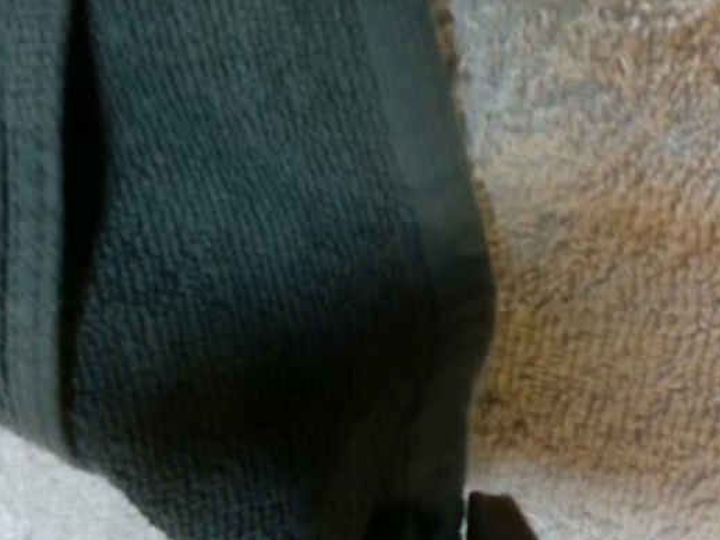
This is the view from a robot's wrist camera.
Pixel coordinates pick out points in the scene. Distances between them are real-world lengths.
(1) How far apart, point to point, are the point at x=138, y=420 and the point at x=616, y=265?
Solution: The distance is about 91 millimetres.
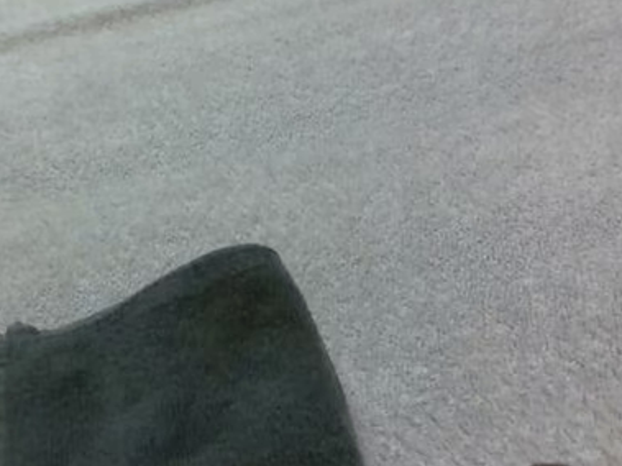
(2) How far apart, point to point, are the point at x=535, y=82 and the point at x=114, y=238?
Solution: The distance is about 198 millimetres.
